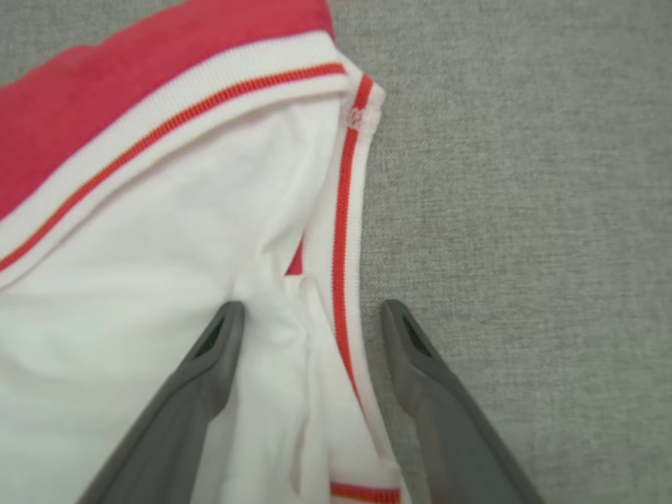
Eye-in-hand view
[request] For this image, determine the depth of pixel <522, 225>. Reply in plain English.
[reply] Somewhere near 99 millimeters.
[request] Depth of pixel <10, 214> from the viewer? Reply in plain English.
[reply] 84 millimeters.
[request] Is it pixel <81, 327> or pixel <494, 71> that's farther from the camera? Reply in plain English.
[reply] Pixel <494, 71> is further away.
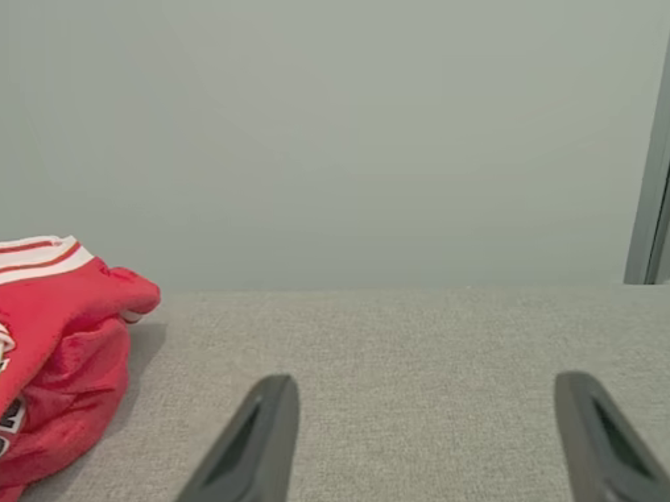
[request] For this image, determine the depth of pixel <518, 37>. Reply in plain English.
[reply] Somewhere near 666 millimeters.
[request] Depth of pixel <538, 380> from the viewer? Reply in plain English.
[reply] 342 millimeters.
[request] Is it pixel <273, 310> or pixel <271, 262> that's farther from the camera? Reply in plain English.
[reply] Pixel <271, 262> is further away.
